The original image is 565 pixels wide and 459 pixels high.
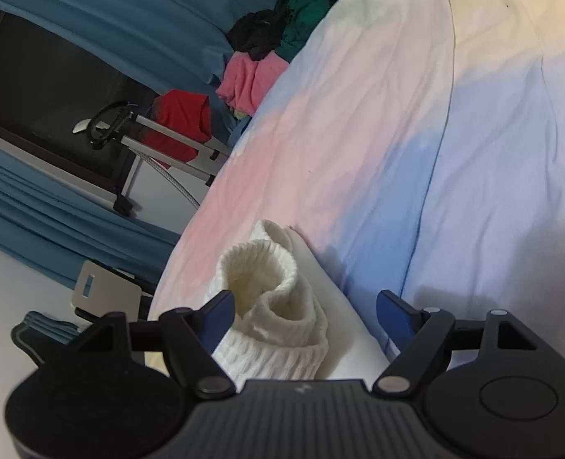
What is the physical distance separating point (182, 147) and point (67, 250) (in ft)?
4.405

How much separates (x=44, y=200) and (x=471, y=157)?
2231 mm

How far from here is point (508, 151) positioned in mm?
154

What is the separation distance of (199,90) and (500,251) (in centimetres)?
163.0

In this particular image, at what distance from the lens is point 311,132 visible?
1.223ft

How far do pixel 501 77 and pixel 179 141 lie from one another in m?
1.351

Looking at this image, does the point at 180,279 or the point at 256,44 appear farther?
the point at 256,44

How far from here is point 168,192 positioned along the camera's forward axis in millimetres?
1901

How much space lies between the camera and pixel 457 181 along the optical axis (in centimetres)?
18.3

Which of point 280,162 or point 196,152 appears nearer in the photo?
point 280,162

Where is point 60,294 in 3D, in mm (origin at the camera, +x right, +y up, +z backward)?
(-1756, -499, -1920)

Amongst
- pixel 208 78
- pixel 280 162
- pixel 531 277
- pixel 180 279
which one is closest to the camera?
pixel 531 277

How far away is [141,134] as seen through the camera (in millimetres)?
1243

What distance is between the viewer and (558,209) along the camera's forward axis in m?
0.115

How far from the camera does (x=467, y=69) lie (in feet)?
0.658

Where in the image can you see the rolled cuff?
(275, 297)

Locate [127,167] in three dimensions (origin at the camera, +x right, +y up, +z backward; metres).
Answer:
(-1.025, 0.402, -1.819)

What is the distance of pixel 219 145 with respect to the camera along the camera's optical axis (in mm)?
1440
